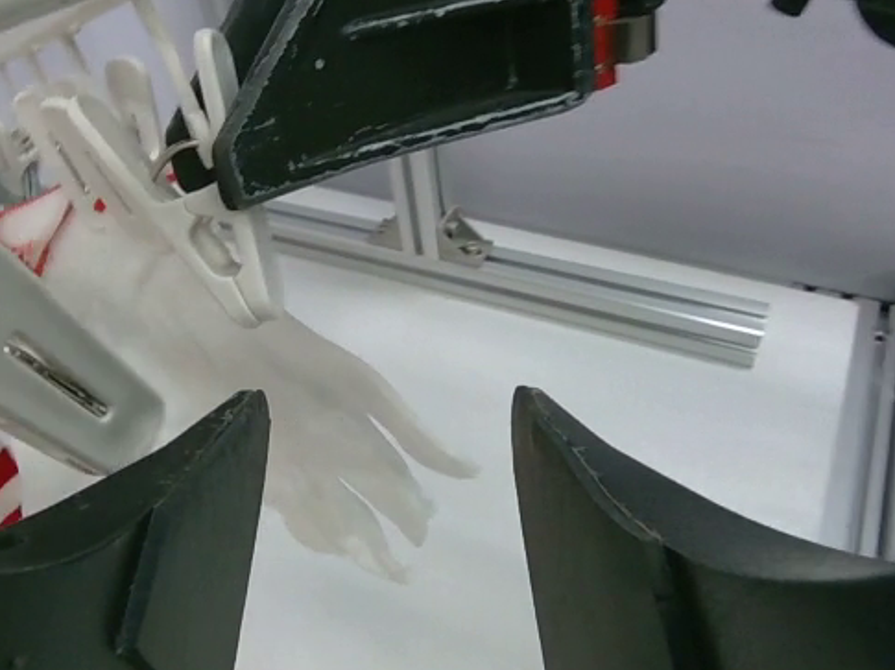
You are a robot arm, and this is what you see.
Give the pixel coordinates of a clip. x=216, y=224
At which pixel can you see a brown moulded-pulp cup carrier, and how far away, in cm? I don't see a brown moulded-pulp cup carrier.
